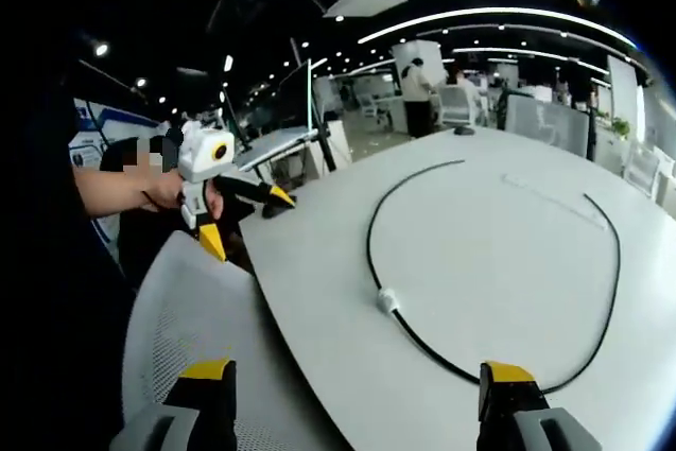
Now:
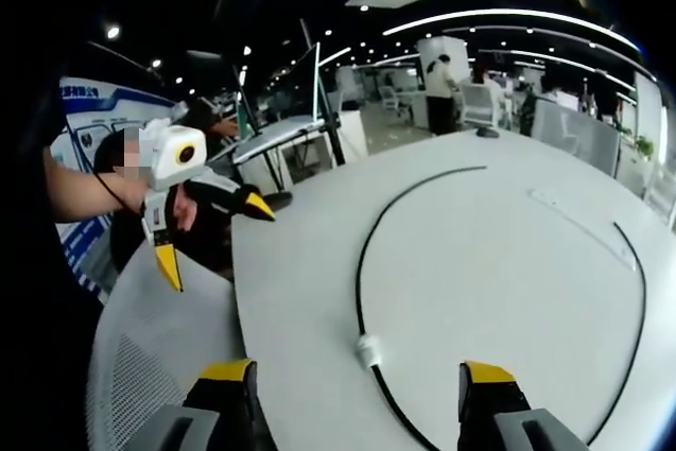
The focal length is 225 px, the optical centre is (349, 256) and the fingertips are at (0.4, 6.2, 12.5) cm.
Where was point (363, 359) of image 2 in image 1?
[384, 306]
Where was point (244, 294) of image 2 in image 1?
[267, 277]
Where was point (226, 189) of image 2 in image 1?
[252, 182]
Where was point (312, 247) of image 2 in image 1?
[323, 234]
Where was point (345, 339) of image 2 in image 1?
[365, 296]
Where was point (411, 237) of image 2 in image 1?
[407, 218]
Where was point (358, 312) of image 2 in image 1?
[373, 275]
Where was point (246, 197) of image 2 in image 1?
[270, 189]
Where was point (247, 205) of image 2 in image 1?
[271, 195]
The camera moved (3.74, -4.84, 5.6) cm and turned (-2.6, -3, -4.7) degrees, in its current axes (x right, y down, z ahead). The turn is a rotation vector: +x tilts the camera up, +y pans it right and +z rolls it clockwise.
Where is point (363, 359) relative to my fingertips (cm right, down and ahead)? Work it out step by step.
Same point in image 1: (384, 306)
Lens distortion: too large to triangulate
Depth ≈ 20.1 cm
Right of the camera ≈ 1.3 cm
Down from the camera ≈ 9.9 cm
Offset = (right, down, depth) - fingertips = (1.3, 9.9, 20.1) - (0.4, 6.2, 12.5) = (0.9, 3.7, 7.6) cm
Between the fingers? no
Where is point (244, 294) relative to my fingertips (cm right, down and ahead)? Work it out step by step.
Same point in image 1: (267, 277)
Lens distortion: too large to triangulate
Depth ≈ 31.8 cm
Right of the camera ≈ -16.2 cm
Down from the camera ≈ 5.9 cm
Offset = (right, down, depth) - fingertips = (-16.2, 5.9, 31.8) - (0.4, 6.2, 12.5) = (-16.6, -0.3, 19.3) cm
Between the fingers? no
